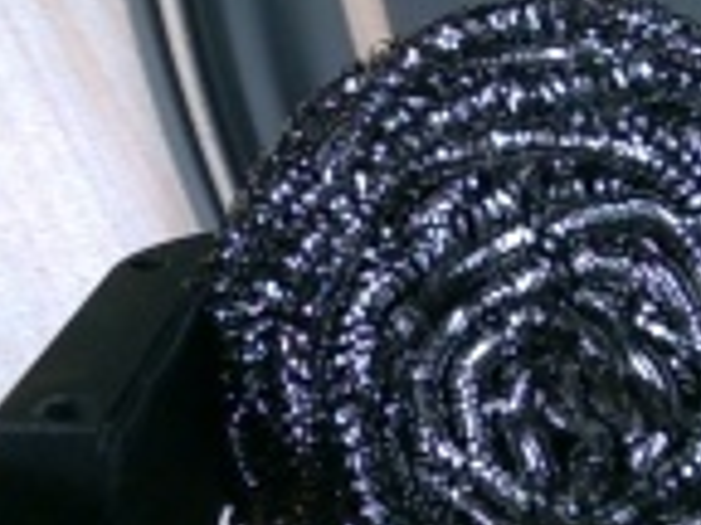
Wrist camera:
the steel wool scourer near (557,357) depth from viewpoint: 7 centimetres
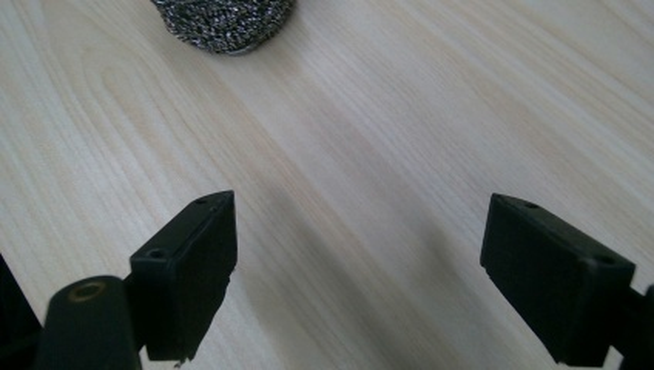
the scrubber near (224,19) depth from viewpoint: 12 centimetres
